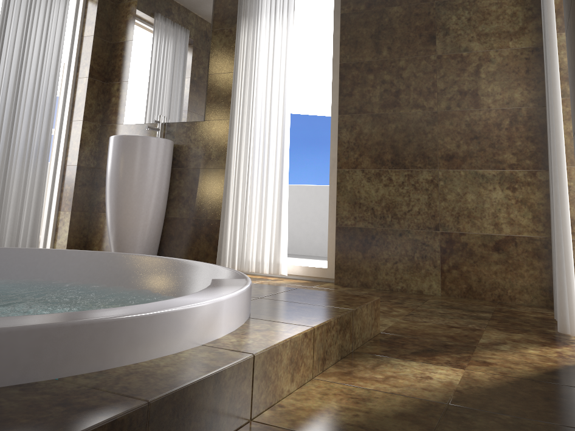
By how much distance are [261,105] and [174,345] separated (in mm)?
2688

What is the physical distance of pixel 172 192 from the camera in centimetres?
395

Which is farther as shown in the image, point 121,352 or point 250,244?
point 250,244

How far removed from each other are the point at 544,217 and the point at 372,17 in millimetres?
1593

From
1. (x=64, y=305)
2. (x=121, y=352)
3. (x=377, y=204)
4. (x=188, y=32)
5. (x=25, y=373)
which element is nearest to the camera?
(x=25, y=373)

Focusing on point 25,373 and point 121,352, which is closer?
point 25,373

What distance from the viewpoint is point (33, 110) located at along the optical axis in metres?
3.62

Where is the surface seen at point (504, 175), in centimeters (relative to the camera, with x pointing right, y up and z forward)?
(122, 23, 301)

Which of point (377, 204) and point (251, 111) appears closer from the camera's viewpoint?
point (377, 204)

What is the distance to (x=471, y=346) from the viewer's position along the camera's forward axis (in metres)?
1.93

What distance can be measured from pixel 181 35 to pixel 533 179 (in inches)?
107

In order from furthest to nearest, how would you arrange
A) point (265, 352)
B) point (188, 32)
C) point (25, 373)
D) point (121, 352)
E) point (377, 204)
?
point (188, 32) > point (377, 204) > point (265, 352) > point (121, 352) > point (25, 373)

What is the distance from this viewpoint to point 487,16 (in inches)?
119

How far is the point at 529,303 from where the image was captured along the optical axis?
2.97 metres

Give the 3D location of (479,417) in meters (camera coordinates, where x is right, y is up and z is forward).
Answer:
(0.41, -0.42, 1.25)

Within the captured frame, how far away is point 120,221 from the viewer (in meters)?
3.64

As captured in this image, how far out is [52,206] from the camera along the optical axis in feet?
13.6

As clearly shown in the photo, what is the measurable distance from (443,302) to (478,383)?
1468 mm

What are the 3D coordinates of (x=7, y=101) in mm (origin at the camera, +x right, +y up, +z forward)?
(-1891, 758, 3440)

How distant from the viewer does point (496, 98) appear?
302 cm

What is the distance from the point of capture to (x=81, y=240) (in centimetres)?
422

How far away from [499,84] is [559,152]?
3.52ft

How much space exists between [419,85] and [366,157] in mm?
556
